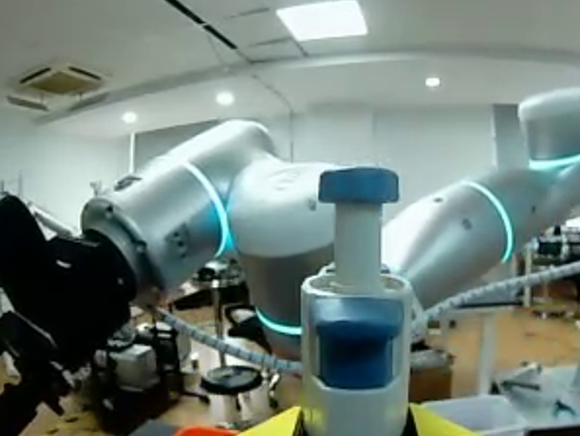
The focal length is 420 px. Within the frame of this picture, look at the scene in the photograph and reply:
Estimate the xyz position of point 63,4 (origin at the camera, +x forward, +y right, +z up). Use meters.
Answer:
(2.235, -1.578, 1.450)

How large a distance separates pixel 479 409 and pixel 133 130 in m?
5.913

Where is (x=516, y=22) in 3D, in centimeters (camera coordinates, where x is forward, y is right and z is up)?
(262.5, 168.5, 158.1)

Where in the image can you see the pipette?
(354, 352)

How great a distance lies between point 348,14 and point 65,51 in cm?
235.5

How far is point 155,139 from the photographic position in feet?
20.269

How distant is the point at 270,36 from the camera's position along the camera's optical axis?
128.58 inches

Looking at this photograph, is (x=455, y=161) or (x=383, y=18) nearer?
(x=383, y=18)

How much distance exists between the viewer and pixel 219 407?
2331mm

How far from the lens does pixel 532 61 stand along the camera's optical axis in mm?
3090

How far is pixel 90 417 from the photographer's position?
2127 millimetres

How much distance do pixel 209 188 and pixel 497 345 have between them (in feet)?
11.302

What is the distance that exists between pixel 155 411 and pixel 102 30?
8.996 feet

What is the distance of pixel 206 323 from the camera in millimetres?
4102

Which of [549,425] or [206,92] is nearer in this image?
[549,425]

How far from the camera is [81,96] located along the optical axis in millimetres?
4247

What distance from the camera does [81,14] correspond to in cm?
243.5
